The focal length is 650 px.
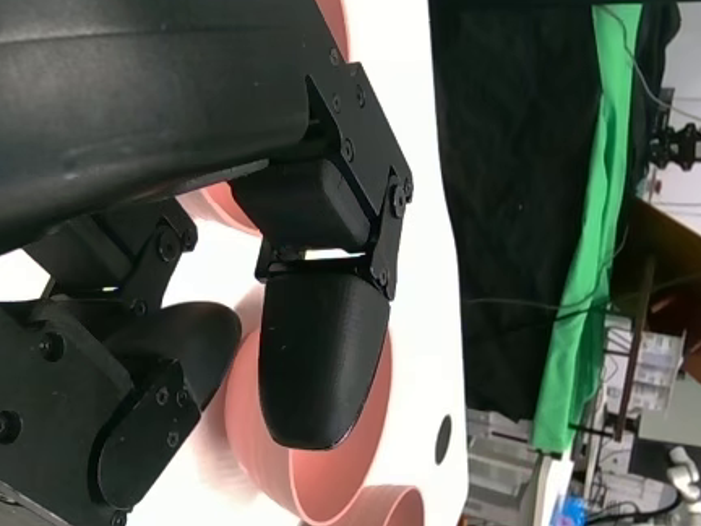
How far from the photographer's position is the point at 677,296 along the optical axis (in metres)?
1.14

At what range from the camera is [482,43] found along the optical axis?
829 mm

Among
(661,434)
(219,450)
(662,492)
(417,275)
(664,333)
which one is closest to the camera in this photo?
(219,450)

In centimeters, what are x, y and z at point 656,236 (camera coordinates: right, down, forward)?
(55.6, -4.7, 120.0)

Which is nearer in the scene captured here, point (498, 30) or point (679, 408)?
point (498, 30)

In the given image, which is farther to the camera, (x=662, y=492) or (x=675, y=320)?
(x=662, y=492)

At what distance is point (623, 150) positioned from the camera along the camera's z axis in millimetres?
973

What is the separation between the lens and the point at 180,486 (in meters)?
0.29

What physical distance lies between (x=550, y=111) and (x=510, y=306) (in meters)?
0.32

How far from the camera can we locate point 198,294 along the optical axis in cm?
28.8

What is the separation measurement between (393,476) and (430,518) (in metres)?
0.18

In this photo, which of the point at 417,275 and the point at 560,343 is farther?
the point at 560,343

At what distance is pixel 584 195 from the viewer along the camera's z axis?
894 mm

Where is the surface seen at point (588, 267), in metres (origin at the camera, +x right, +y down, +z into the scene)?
(0.345, 0.007, 0.952)

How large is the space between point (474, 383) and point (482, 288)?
0.21m

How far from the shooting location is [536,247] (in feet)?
3.14

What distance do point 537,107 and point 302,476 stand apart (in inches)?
25.99

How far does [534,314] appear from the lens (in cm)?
101.9

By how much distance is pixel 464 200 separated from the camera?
957 millimetres

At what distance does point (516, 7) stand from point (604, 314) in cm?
58.4

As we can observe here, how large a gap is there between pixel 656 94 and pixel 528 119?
47.3cm

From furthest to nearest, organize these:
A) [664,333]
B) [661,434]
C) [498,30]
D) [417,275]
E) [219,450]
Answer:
[661,434]
[664,333]
[498,30]
[417,275]
[219,450]

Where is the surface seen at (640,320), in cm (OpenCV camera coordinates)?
(45.2, 9.1, 102.0)
